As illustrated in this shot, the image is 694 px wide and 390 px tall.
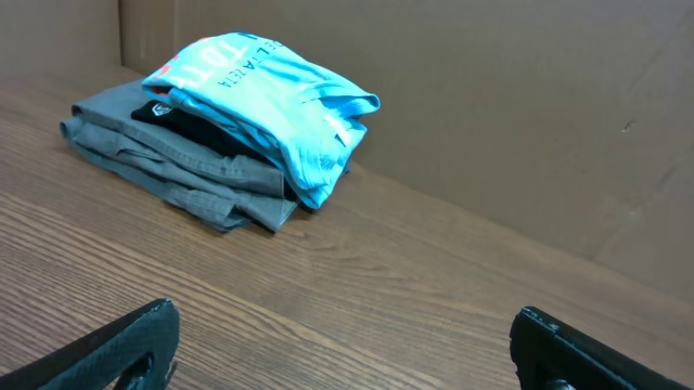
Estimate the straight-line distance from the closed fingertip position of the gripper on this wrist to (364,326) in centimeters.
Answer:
24.2

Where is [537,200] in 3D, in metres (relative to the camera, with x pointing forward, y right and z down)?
(0.586, 0.315, 0.008)

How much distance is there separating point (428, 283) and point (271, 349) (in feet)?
0.670

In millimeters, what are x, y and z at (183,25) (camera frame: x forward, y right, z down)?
(585, -276, -286)

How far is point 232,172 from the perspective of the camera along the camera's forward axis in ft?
1.209

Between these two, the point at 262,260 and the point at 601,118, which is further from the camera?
the point at 601,118

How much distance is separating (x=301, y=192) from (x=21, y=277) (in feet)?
0.815

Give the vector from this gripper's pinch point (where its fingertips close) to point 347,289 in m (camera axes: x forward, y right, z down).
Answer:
(0.260, 0.000, 0.061)

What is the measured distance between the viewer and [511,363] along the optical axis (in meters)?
0.343

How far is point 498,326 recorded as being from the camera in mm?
383

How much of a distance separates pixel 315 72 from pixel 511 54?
28.0 cm

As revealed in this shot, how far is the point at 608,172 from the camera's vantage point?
0.542 meters

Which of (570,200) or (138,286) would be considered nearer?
(138,286)

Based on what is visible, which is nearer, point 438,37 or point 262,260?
point 262,260

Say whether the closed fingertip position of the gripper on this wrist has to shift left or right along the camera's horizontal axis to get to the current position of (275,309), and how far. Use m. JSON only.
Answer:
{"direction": "left", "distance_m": 0.062}

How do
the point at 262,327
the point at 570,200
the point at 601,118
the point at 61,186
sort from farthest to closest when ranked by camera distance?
the point at 570,200 → the point at 601,118 → the point at 61,186 → the point at 262,327

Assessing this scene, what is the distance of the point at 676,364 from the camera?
1.421ft

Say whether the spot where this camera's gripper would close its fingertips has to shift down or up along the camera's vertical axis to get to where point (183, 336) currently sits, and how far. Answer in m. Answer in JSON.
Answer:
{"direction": "down", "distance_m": 0.070}

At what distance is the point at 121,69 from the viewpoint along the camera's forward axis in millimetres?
629

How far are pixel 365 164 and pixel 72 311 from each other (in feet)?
1.503

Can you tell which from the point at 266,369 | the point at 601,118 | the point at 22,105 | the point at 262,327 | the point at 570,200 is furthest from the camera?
the point at 570,200

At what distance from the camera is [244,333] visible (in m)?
0.276

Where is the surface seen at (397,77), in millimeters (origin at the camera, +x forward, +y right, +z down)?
(544, 76, -184)

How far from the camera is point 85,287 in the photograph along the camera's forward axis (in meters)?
0.263

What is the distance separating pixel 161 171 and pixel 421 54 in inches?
15.33

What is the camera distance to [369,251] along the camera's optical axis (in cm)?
42.0

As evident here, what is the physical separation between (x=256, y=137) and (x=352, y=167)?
26.4cm
